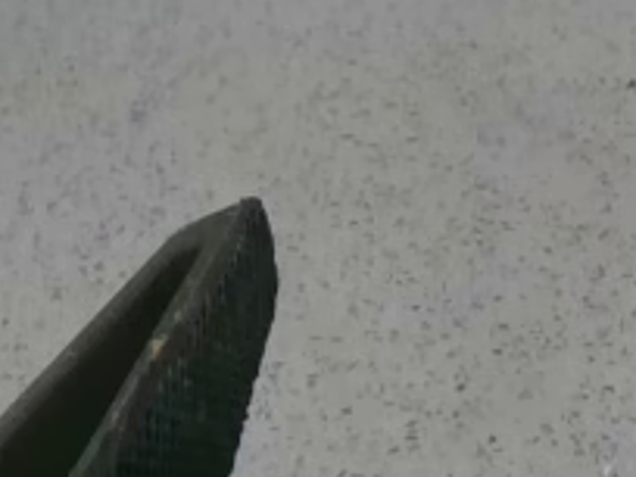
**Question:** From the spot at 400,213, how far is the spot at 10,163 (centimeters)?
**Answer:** 16.0 centimetres

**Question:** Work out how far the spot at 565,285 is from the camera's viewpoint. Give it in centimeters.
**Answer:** 34.8 centimetres

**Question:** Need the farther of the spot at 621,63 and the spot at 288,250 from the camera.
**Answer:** The spot at 621,63

